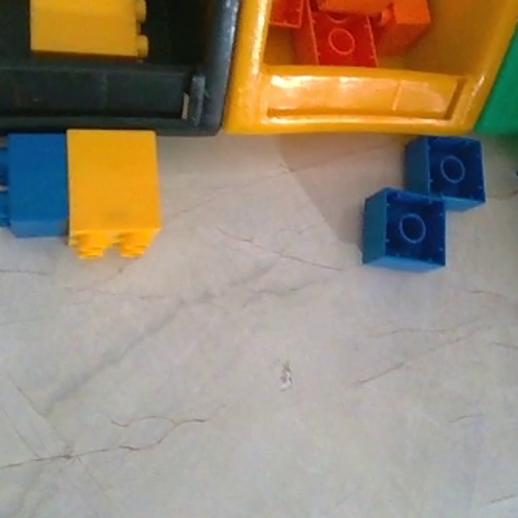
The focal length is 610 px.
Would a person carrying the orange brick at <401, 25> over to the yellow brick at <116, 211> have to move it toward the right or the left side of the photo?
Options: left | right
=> left
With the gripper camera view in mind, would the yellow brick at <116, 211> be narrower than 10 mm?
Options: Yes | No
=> No
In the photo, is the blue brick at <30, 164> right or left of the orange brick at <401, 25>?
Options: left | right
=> left
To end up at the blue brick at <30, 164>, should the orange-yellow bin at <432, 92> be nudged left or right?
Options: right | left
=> left
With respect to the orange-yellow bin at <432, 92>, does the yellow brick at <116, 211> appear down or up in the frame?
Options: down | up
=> down
